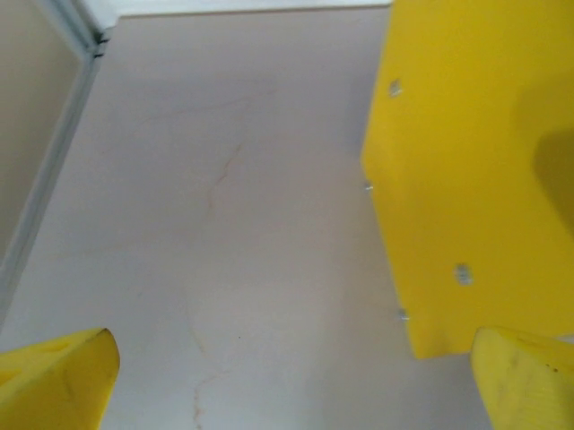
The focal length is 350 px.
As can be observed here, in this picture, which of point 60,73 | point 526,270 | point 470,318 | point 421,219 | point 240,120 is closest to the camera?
point 526,270

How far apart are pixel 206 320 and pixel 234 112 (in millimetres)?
236

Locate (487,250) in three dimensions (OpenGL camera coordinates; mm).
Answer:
(88, -16, -154)

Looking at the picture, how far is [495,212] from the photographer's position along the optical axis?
143 mm

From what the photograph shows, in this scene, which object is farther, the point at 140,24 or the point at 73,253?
the point at 140,24

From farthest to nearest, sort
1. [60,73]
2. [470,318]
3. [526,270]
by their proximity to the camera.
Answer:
[60,73], [470,318], [526,270]

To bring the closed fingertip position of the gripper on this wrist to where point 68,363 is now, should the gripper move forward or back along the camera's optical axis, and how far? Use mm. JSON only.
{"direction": "back", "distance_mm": 18}

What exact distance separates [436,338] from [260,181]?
221 millimetres

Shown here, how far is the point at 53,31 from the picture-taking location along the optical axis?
45.4cm

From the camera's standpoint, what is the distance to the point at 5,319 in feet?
1.087

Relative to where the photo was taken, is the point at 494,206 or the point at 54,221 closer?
the point at 494,206

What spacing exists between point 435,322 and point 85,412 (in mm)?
209

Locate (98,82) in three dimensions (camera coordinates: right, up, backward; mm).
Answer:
(-246, 171, -454)

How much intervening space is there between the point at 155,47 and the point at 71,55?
0.123m

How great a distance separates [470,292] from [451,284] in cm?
2.0

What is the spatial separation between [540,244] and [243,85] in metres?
0.380

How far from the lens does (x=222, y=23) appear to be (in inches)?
18.97

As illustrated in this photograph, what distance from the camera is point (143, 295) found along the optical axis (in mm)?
330

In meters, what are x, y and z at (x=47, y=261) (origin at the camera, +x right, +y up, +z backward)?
(-0.242, -0.047, -0.352)

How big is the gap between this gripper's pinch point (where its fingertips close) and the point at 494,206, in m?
0.104

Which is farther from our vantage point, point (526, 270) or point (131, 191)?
point (131, 191)

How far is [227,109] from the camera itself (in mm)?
416

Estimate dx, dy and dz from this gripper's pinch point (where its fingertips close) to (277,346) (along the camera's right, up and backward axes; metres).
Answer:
(-0.010, -0.078, -0.208)

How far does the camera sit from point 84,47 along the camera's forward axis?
49.4 cm

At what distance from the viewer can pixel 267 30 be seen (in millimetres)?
469

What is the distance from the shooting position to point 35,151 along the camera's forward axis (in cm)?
42.3

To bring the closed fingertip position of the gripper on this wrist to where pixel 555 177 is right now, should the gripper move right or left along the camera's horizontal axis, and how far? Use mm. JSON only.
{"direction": "right", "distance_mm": 82}
